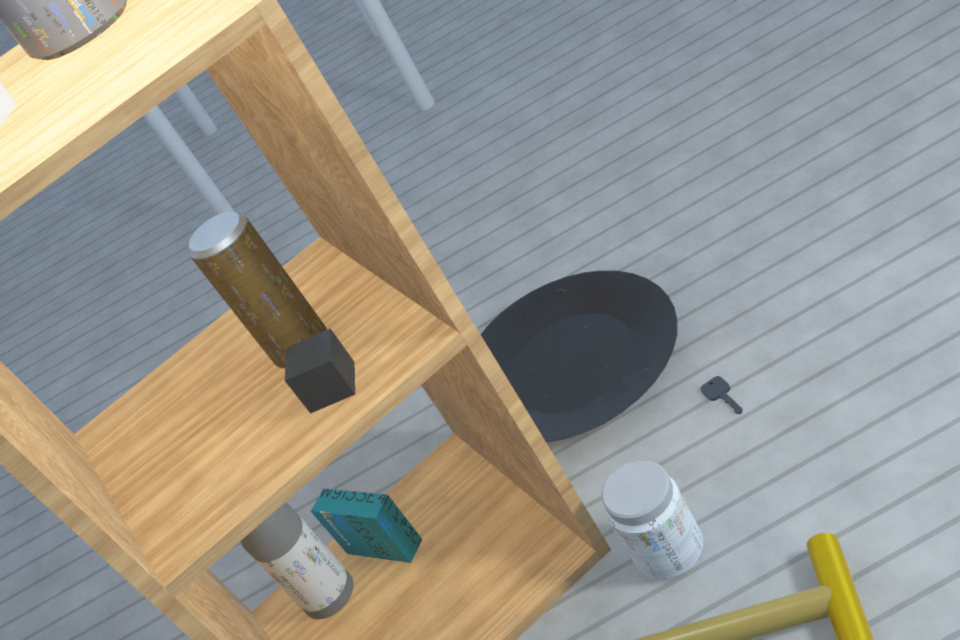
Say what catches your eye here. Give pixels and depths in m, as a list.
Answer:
- box (367, 524): 1.104 m
- cube (320, 371): 0.852 m

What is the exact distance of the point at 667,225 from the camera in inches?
53.77

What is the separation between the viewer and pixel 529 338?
1.318 m

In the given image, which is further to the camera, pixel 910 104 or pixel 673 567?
pixel 910 104

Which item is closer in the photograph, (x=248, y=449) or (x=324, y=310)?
(x=248, y=449)

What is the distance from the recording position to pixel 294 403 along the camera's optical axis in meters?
0.896

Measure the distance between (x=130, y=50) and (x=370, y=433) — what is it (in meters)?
0.674

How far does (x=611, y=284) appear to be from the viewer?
1.306 m

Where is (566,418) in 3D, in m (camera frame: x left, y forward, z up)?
(-0.092, 1.192, -0.104)

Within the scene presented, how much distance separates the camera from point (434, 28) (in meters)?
2.078

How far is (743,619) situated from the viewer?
0.915 metres

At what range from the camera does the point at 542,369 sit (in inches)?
50.02

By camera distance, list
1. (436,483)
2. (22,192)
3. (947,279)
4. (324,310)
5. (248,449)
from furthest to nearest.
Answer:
(436,483) > (947,279) > (324,310) > (248,449) > (22,192)

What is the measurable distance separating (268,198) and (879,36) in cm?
97.9

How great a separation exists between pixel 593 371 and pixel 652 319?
0.087 meters

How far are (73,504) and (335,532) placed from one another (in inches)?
17.05

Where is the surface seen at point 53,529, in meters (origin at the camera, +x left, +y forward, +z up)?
(0.555, 1.464, -0.273)

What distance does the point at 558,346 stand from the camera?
1.287 metres
